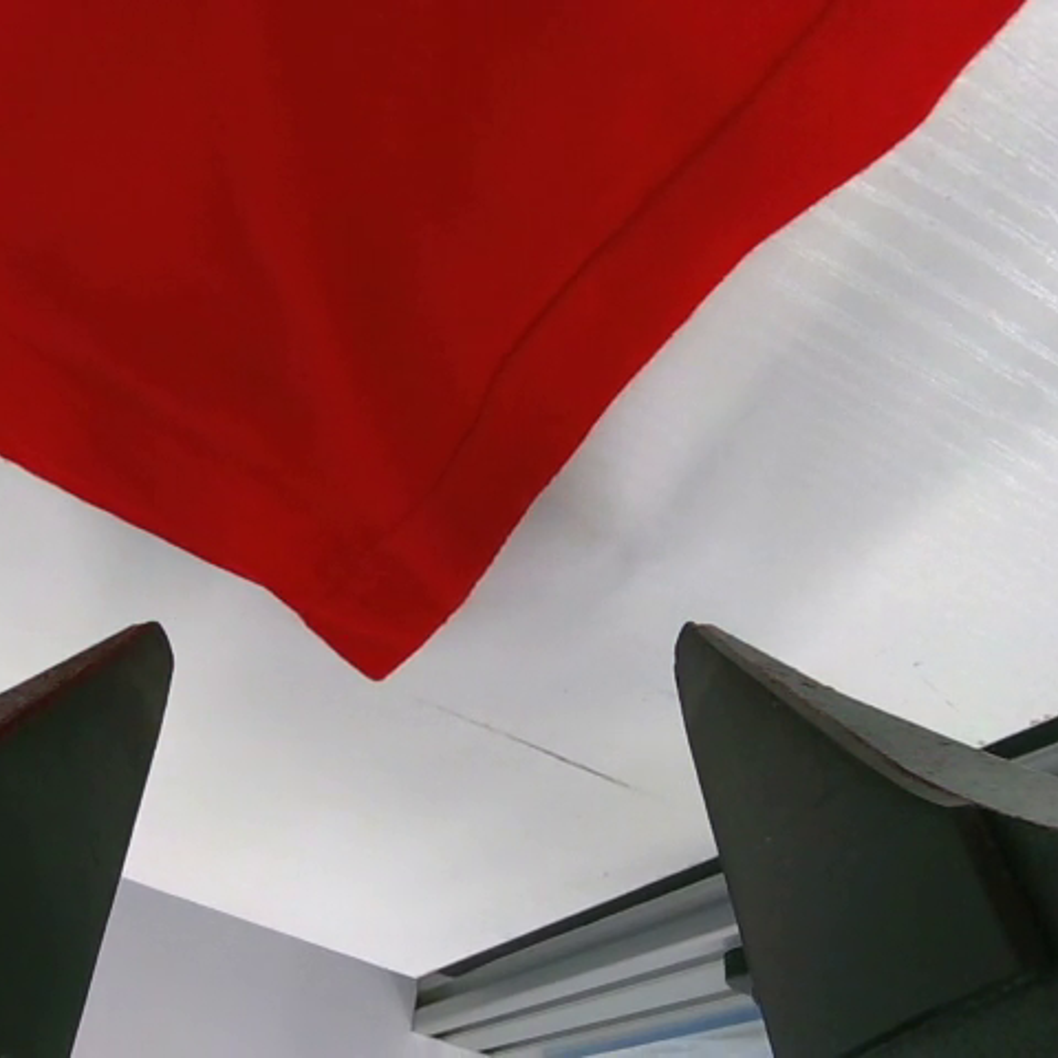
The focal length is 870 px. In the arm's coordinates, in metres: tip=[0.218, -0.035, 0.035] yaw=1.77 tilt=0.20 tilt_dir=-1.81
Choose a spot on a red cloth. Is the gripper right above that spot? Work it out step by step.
Red cloth: at (294, 276)
Where the gripper would land: (440, 547)
Offset right in the picture ≈ -0.024 m
Offset up in the picture ≈ 0.054 m
Picture right, in the arm's axes = (cos(yaw), sin(yaw)) = (cos(1.77), sin(1.77)) = (-0.198, 0.980)
Picture up, in the arm's axes = (-sin(yaw), cos(yaw)) = (-0.980, -0.198)
Move = offset right * picture right + offset up * picture up = -0.024 * (-0.198, 0.980) + 0.054 * (-0.980, -0.198) = (-0.048, -0.034) m
Goal = tip + move = (0.218, -0.035) + (-0.048, -0.034) = (0.170, -0.069) m
Length of the move = sqrt((-0.048)^2 + (-0.034)^2) = 0.059 m
Lined up (within 0.02 m)? 0.059 >= 0.02, so no
